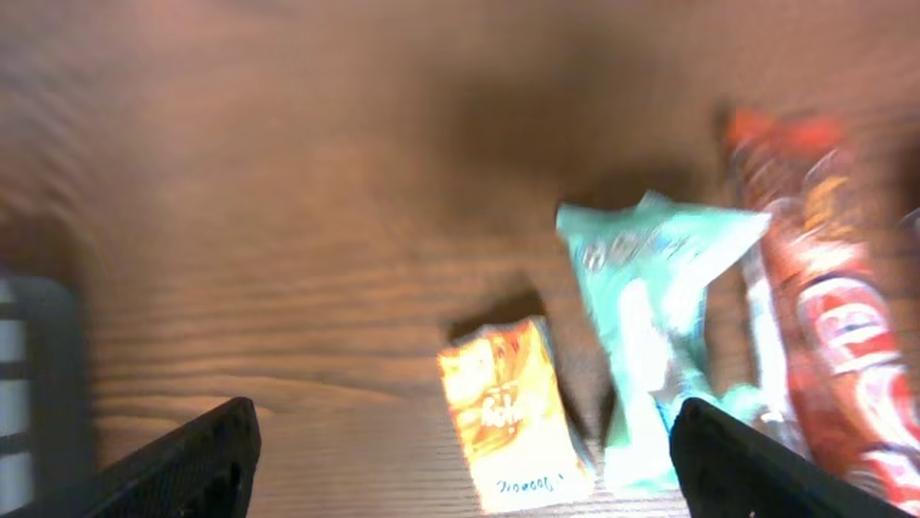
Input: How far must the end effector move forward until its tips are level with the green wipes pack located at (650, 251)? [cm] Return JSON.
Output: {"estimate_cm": 9.4}
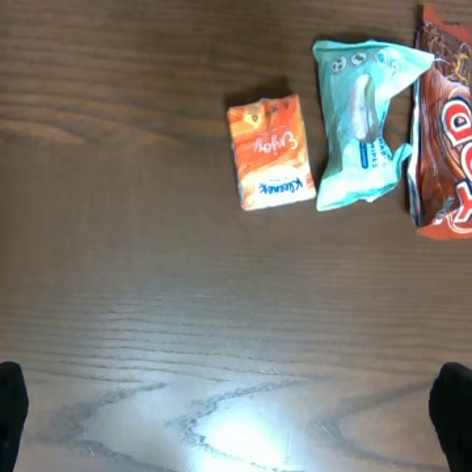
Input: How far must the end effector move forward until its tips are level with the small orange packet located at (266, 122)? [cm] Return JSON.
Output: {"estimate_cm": 22.9}
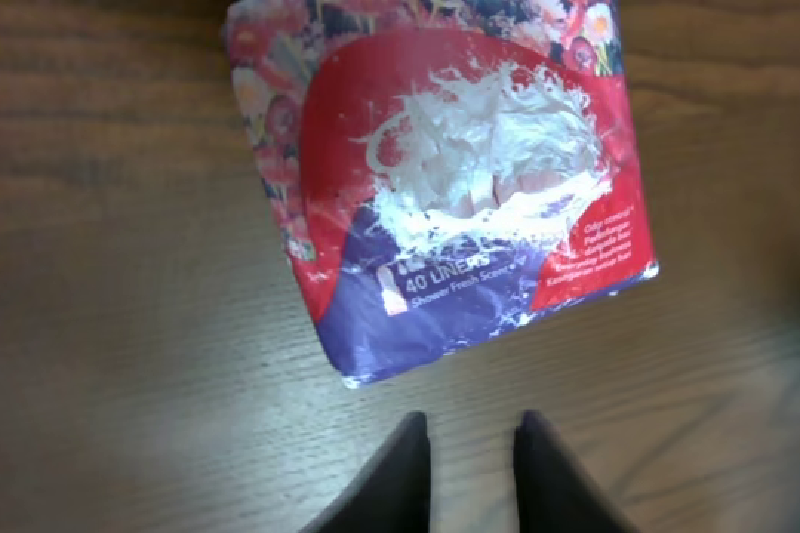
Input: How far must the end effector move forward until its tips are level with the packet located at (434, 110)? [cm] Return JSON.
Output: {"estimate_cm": 6.9}
